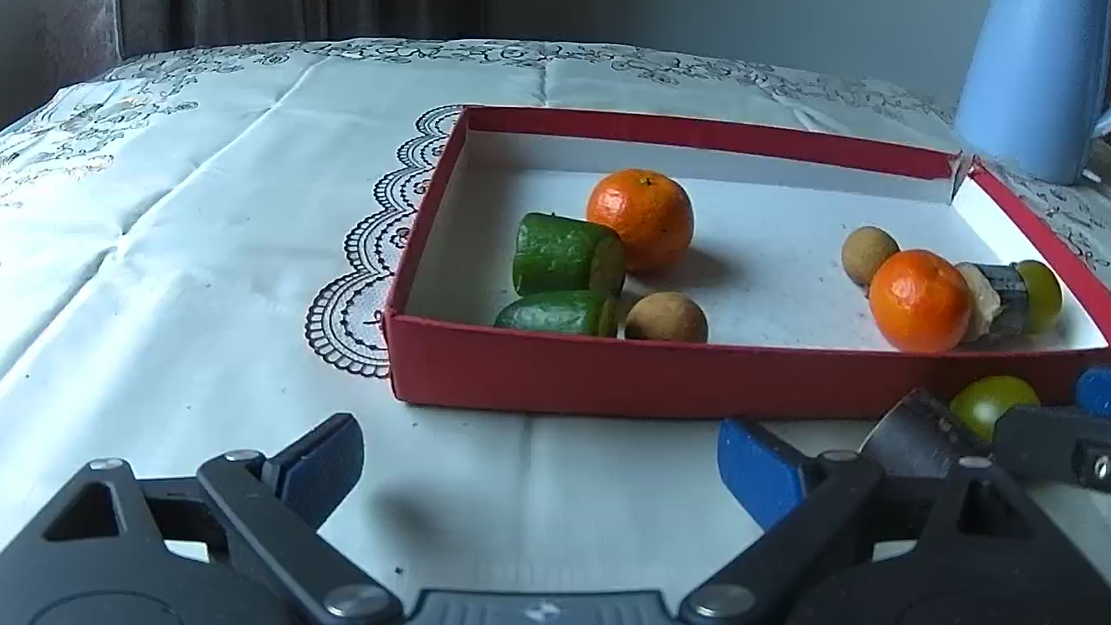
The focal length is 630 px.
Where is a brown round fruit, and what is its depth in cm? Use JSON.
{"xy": [663, 315], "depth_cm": 19.5}
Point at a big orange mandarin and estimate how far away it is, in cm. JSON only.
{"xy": [919, 293], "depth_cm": 20.8}
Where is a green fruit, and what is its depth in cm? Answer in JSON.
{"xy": [1044, 289], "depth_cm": 21.7}
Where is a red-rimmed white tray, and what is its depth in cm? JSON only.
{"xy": [826, 365], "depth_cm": 16.9}
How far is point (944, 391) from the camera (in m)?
0.18
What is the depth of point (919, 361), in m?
0.17
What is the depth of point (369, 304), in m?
0.23
